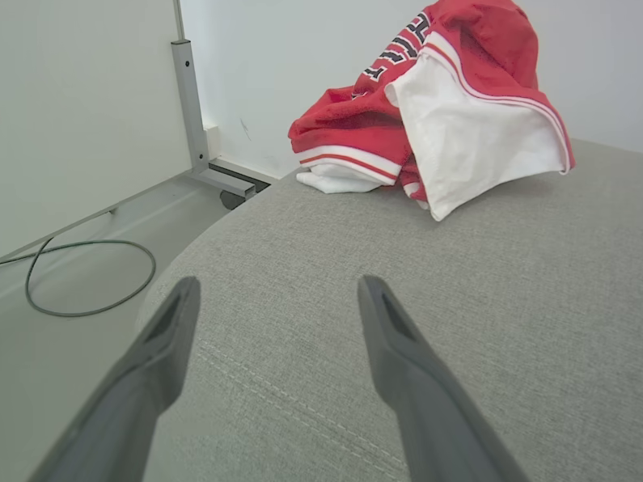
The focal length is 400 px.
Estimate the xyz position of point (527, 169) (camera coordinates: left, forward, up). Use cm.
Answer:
(-16.1, 33.2, 5.5)

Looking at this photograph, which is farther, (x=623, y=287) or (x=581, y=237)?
(x=581, y=237)

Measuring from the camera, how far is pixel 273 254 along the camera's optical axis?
0.988ft

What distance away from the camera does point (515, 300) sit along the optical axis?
25.7cm

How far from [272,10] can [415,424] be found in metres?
0.912

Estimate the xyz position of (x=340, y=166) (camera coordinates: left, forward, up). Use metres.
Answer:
(-0.016, 0.344, 0.063)

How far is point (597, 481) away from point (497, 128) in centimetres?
23.7

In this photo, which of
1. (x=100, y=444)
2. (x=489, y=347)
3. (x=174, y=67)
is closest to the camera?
(x=100, y=444)

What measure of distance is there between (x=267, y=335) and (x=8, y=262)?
722 mm

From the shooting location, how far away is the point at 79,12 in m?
0.672

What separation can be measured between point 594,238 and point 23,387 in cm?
70.9

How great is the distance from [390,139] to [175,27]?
0.738m

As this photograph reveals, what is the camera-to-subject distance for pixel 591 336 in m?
0.234

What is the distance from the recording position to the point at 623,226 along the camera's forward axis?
1.030ft

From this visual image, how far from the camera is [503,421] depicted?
0.665ft

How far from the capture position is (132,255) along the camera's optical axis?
2.690 feet

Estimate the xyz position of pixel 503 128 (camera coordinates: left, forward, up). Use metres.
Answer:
(-0.135, 0.317, 0.084)

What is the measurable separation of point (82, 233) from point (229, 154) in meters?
0.422

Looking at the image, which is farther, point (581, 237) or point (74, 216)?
point (74, 216)

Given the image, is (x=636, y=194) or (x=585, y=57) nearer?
(x=636, y=194)

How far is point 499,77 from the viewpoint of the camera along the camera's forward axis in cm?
35.0

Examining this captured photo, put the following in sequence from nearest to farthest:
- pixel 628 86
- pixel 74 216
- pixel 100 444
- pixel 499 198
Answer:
pixel 100 444 → pixel 499 198 → pixel 628 86 → pixel 74 216

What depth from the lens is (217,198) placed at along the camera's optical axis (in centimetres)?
107.7
